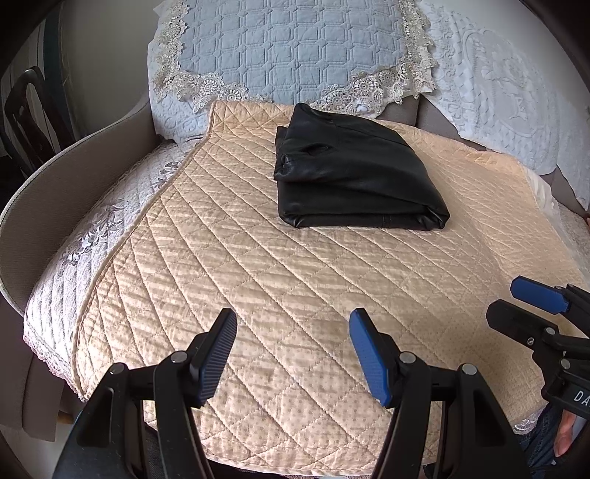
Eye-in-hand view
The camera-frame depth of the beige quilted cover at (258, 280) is 0.19 m.
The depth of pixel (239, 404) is 0.12 m.
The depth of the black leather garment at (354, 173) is 0.22 m.
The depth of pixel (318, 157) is 0.22 m.
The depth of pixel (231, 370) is 0.14 m.
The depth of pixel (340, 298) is 0.18 m.
